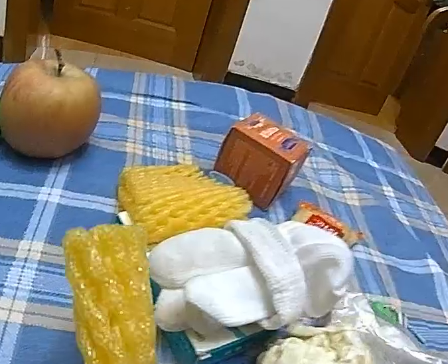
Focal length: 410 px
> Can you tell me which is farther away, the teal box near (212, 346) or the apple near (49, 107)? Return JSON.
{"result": "apple"}
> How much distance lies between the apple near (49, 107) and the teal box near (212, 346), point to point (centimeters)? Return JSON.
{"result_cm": 16.5}
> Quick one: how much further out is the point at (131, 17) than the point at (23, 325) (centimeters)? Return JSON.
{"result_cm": 174.8}
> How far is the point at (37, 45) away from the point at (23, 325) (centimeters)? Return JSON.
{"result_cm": 202.1}
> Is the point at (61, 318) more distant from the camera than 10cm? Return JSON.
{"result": true}
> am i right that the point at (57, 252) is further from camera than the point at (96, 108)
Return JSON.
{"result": false}
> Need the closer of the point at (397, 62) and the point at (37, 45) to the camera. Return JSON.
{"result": "point at (37, 45)"}
